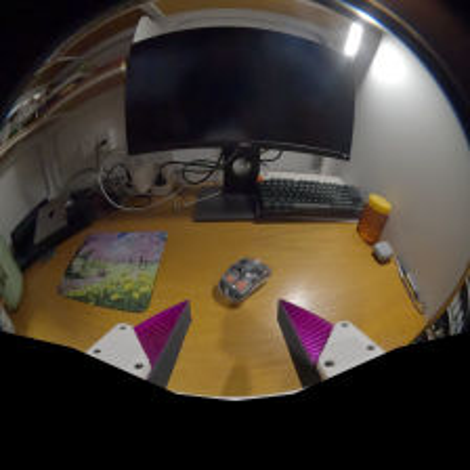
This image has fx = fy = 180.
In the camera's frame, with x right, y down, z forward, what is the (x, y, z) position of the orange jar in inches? (14.1, -1.7, 14.6)
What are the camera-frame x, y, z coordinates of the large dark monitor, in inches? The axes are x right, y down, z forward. (1.3, -11.7, 11.6)
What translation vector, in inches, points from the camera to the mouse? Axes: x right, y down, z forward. (0.6, 2.7, 11.5)
